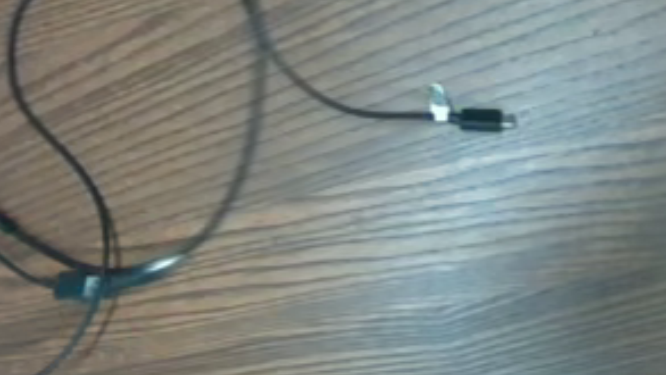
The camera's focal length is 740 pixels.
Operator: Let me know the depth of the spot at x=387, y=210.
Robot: 393 mm
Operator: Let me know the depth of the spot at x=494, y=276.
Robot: 376 mm
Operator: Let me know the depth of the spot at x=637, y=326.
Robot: 355 mm
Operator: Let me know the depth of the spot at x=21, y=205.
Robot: 461 mm
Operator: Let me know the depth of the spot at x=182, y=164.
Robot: 428 mm
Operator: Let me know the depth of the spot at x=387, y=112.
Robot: 391 mm
